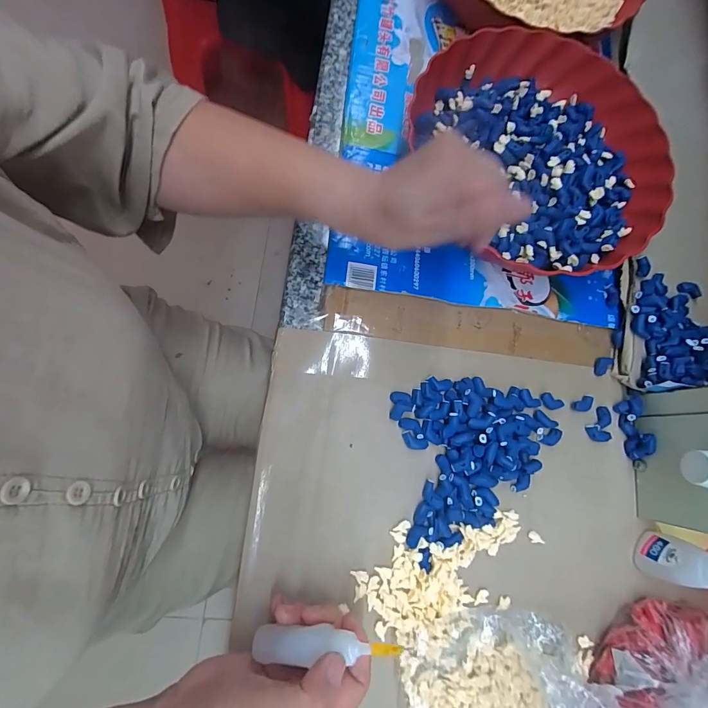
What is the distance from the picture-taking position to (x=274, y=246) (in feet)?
3.58

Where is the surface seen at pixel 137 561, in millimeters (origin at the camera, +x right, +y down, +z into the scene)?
(-152, 145, 262)

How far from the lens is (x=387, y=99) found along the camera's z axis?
1.237 ft

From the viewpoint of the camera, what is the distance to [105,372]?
0.21m

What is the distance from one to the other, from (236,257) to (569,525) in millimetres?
1023

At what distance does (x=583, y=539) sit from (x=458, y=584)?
0.381 ft

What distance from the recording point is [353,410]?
0.31 meters

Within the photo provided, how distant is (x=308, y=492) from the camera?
0.959 ft

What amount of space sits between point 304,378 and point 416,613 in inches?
7.70

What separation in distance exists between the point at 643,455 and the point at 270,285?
3.334 ft

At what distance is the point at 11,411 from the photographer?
0.558 ft

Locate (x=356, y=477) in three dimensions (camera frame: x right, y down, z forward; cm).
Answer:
(0.2, 9.8, 29.6)

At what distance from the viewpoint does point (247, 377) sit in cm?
41.7

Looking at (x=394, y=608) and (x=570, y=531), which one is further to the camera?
(x=570, y=531)

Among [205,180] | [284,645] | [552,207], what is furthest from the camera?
[552,207]

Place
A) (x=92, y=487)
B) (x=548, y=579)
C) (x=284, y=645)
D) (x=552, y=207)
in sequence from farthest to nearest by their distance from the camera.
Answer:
1. (x=552, y=207)
2. (x=548, y=579)
3. (x=284, y=645)
4. (x=92, y=487)

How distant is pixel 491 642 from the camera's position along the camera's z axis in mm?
279

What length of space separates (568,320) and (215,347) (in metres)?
0.37

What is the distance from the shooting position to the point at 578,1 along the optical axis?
425mm

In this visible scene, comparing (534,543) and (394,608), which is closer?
(394,608)

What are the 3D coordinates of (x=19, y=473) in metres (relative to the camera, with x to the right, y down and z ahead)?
(-0.154, 0.055, 0.173)

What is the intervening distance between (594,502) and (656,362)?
13.3cm
